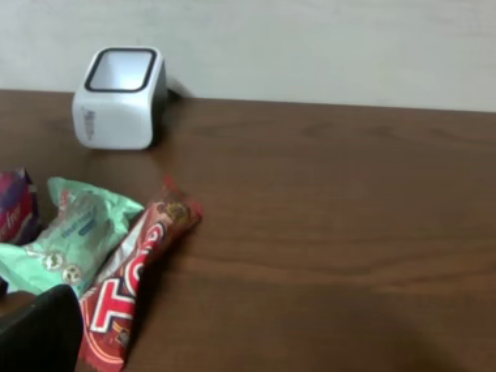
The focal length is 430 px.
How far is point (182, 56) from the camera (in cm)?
59.2
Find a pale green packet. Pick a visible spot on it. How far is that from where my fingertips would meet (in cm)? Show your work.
Where the fingertips would meet: pixel (282, 319), depth ~ 9.5 cm
Pale green packet: pixel (62, 257), depth ~ 28.2 cm
Ahead = object depth - fingertip depth = 28.2 - 9.5 = 18.7 cm
Right of the fingertips ~ -14.8 cm
Down from the fingertips ~ 2.8 cm
Total distance = sqrt(ahead**2 + right**2 + down**2) = sqrt(18.7**2 + (-14.8)**2 + 2.8**2) = 24.0 cm
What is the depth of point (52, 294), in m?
0.087
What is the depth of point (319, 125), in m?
0.549
